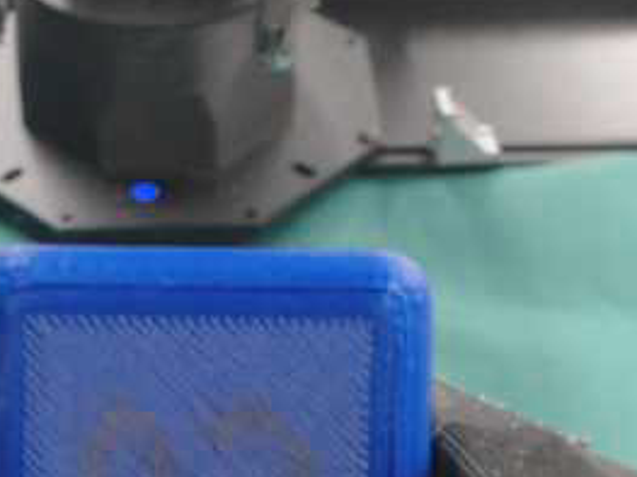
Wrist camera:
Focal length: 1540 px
### Next: the spot at <209, 337> or the spot at <228, 180>, which is closer to the camera?
The spot at <209, 337> is nearer the lens.

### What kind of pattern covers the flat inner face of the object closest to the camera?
Fine diagonal lines

### What distance is there between the spot at <185, 437> and the point at <194, 473>, in mm?
Roughly 3 mm.

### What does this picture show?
A blurry close view of a blue, round-cornered plastic object in front of a dark machine base with a small blue light, on a green surface.

### Camera-to-point at <194, 473> range, in mm?
Around 138 mm.

